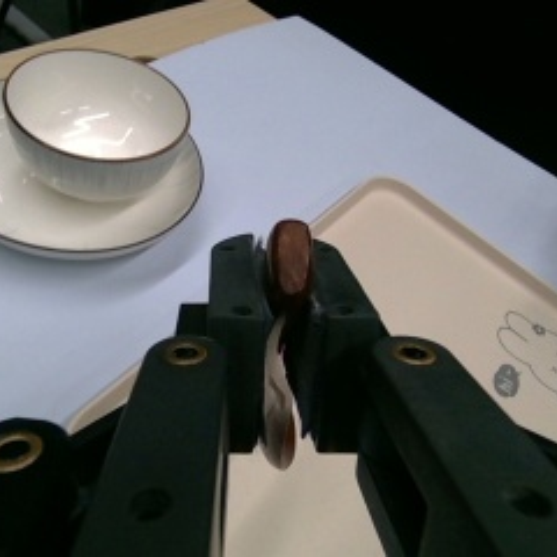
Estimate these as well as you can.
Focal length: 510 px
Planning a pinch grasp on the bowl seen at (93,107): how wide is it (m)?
~0.112 m
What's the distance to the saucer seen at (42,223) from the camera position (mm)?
~332 mm
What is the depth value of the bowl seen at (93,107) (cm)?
~35.8 cm
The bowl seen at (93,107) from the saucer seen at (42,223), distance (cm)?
~9.3 cm
